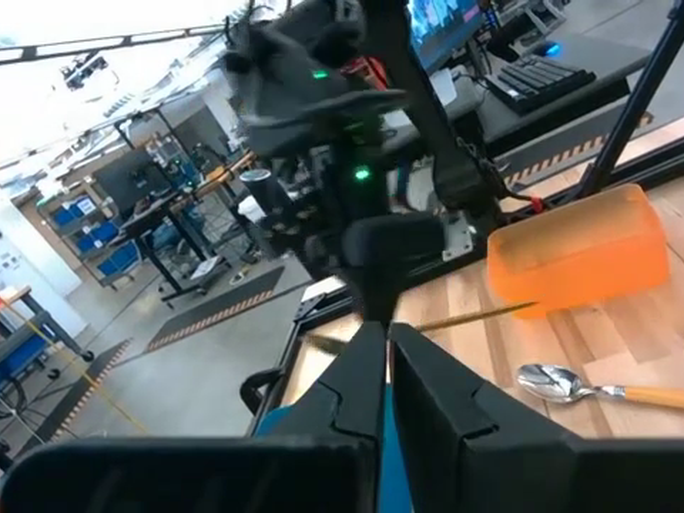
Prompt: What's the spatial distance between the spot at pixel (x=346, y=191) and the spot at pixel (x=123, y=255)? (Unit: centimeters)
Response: 582.7

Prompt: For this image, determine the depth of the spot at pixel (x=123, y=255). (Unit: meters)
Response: 5.533

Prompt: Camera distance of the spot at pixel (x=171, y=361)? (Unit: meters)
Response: 3.473

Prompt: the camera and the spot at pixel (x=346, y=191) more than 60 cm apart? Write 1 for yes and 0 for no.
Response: 0

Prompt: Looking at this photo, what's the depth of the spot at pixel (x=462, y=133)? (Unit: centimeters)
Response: 105.7

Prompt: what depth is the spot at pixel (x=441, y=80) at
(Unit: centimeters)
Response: 106.3

